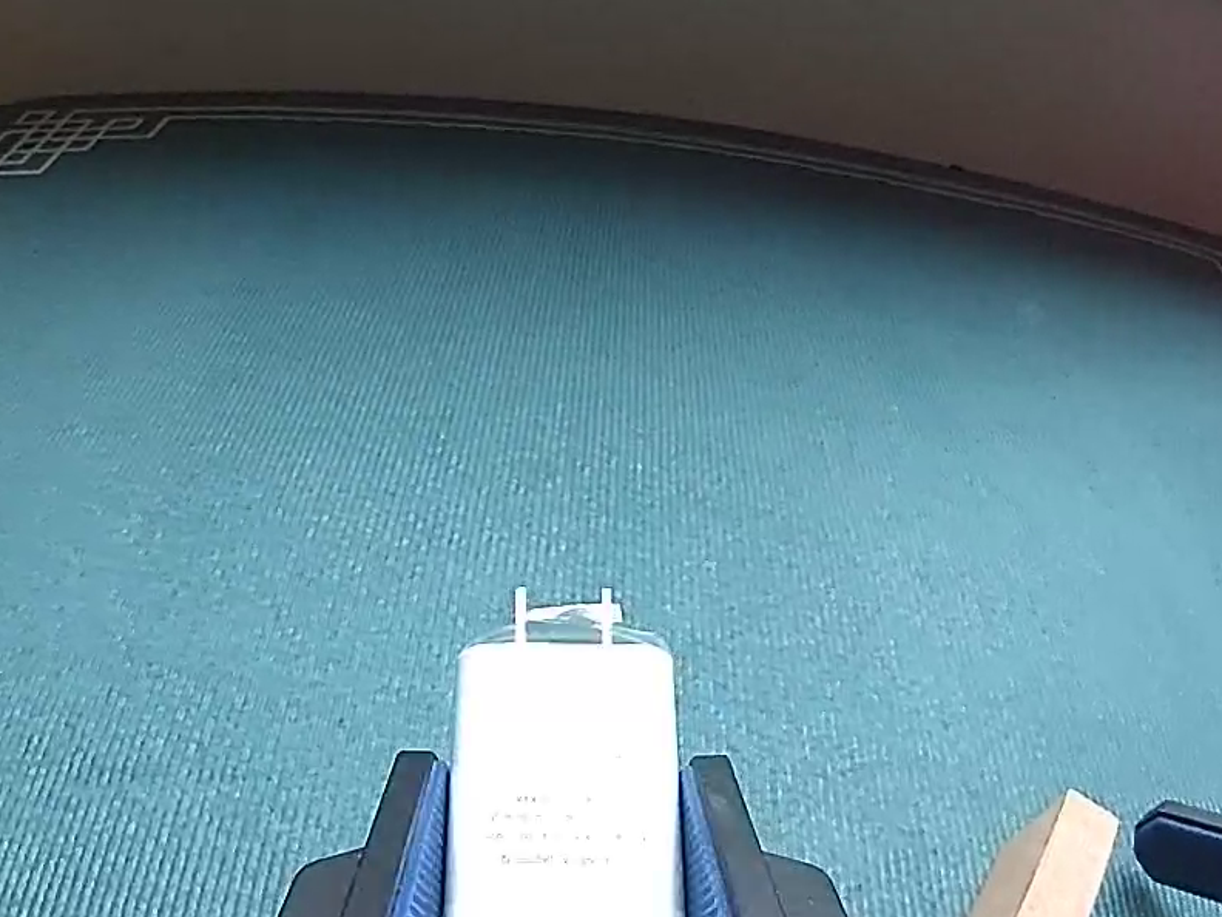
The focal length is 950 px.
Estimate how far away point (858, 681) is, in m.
0.203
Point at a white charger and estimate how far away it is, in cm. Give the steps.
Location: (567, 814)
Edges: (451, 786), (678, 786)
Apparent span = 678 - 451 = 227 px
True span ≈ 2.8 cm
Distance from the camera = focal length · true span / apparent span = 950 · 2.8 / 227 = 11.7 cm
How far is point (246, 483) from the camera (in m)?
0.225
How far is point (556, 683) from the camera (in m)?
0.122
